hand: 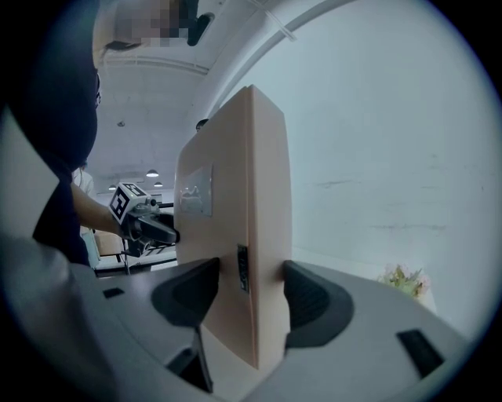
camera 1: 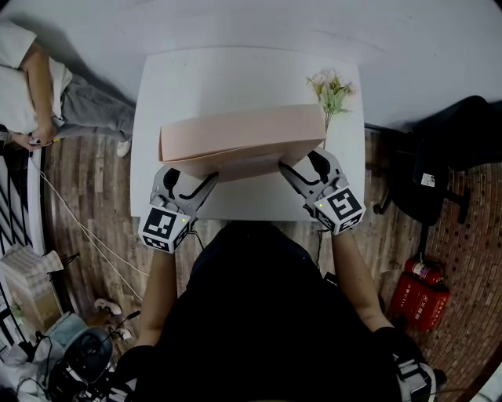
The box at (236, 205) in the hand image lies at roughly 0.3 ft from the camera.
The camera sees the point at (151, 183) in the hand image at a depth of 17.8 ft.
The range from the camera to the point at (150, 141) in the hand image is 11.6 ft.
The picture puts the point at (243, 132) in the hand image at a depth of 0.3 ft.
